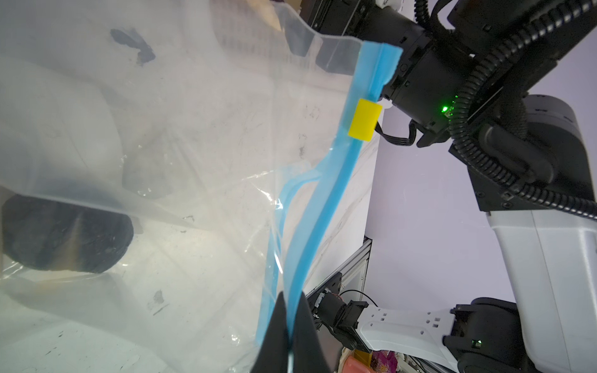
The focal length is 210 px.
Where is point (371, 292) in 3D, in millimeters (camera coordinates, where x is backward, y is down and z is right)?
(-859, 394, 288)

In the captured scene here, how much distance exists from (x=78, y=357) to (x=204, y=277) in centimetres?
12.4

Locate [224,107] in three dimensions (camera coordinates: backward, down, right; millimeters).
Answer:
(-247, -88, -88)

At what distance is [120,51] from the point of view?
0.552 ft

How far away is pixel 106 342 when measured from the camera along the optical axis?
0.21 m

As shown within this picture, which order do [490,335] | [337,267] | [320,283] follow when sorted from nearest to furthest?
[490,335] < [320,283] < [337,267]

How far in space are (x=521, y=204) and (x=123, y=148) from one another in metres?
0.33

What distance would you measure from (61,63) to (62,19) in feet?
0.09

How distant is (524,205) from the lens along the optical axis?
0.16m

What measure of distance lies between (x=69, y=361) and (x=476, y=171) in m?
0.39

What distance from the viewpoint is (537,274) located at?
18.4cm

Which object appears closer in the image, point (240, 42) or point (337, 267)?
point (240, 42)

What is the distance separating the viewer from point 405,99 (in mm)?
180

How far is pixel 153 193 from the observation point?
211 millimetres

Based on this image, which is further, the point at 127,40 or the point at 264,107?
the point at 264,107

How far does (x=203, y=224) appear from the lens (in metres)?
0.26

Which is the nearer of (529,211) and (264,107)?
(529,211)

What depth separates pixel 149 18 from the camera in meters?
0.18

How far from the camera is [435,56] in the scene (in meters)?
0.16

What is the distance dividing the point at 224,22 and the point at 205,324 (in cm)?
36.1

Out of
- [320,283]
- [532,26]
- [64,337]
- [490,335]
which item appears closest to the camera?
[532,26]

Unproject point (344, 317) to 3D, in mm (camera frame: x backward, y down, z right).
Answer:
(-500, 286, 106)

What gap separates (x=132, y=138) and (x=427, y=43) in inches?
10.21
